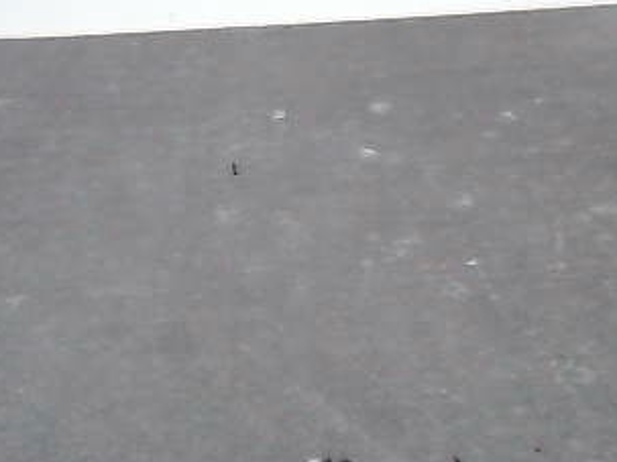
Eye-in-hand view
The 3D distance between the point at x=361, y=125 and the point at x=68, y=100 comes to 20.2 centimeters.
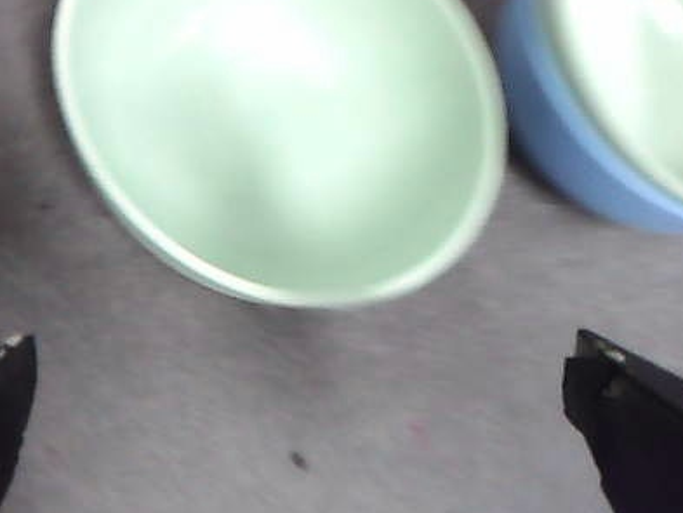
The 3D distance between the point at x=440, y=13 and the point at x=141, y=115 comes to 11.0 centimeters.
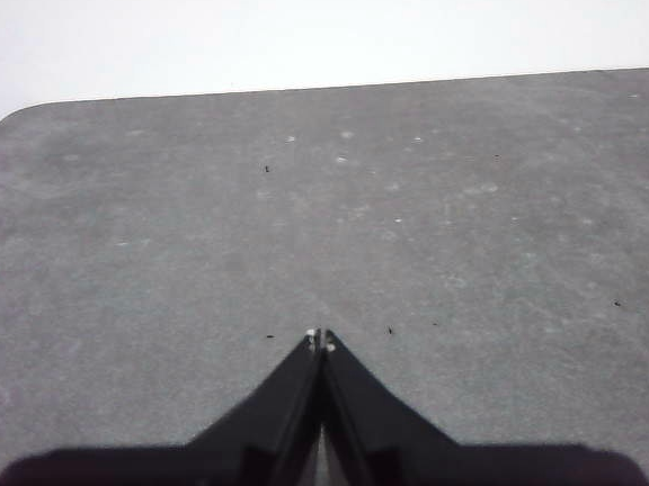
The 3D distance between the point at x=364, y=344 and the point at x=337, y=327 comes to 2.2 centimeters.
